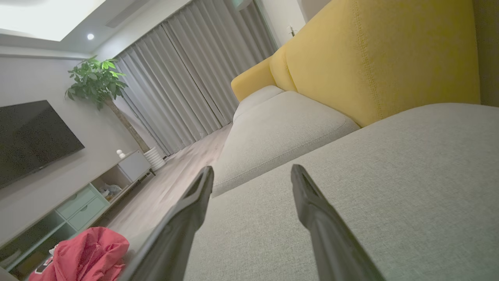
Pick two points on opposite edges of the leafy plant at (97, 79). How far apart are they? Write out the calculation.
True size: about 66.2 cm
Opposite edges: (94, 105), (100, 61)
Size in pixels = sqrt((100 - 94)^2 + (105 - 61)^2) = 44 px
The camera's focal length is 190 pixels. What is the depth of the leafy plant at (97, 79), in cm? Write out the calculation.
Distance from the camera = focal length * true size / size in pixels = 190 * 66.2 / 44 = 285.9 cm
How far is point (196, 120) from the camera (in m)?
3.775
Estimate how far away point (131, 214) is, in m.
1.961
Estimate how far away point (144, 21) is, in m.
3.126
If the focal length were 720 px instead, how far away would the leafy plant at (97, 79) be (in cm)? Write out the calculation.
Distance from the camera = focal length * true size / size in pixels = 720 * 66.2 / 44 = 1083.3 cm
